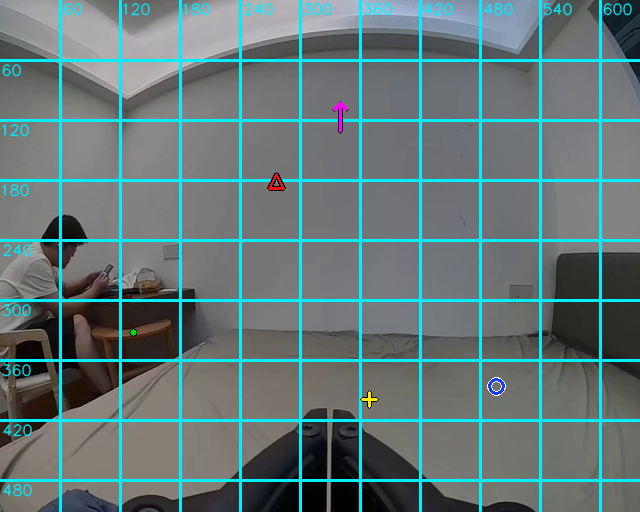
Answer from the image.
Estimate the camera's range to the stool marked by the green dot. Measured from the camera, the stool marked by the green dot is 99.4 cm away.
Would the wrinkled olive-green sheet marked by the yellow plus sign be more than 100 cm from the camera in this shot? no
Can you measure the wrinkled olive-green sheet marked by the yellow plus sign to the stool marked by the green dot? Measured in 3D, the distance from the wrinkled olive-green sheet marked by the yellow plus sign to the stool marked by the green dot is 107.5 cm.
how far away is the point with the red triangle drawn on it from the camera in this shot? The picture puts the point with the red triangle drawn on it at a depth of 149.8 cm.
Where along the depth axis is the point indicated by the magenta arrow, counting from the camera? In this image, the depth of the point indicated by the magenta arrow is roughly 144.7 cm.
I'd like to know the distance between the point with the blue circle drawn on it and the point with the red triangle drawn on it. The distance of the point with the blue circle drawn on it from the point with the red triangle drawn on it is about 146.8 cm.
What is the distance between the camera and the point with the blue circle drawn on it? The point with the blue circle drawn on it has a depth from the camera of 66.6 cm.
